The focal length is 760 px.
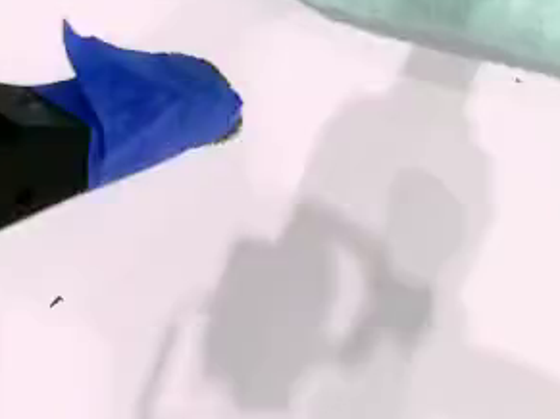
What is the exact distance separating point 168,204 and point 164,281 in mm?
19

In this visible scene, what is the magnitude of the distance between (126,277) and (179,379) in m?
0.029

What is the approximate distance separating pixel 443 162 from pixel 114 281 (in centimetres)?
9.1

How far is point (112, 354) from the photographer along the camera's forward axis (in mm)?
195

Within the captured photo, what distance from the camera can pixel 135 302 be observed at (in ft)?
0.629

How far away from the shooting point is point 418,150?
156 millimetres

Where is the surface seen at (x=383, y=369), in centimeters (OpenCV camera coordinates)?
(2.1, 3.2, 15.8)

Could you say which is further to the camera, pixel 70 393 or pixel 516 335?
pixel 70 393

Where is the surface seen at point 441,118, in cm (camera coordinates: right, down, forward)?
(3.3, -1.9, 15.3)

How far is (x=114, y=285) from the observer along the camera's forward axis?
0.642 feet

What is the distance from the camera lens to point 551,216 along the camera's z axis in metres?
0.142

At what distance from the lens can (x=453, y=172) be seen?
0.495ft

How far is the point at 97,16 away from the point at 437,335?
12.2 centimetres

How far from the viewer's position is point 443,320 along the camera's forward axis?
151mm

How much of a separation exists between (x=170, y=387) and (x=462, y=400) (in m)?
0.071

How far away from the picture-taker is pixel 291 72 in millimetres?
172

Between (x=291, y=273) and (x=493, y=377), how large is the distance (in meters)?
0.047

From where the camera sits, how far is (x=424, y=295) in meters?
0.154

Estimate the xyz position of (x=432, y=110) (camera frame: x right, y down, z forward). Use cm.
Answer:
(3.1, -2.0, 15.5)
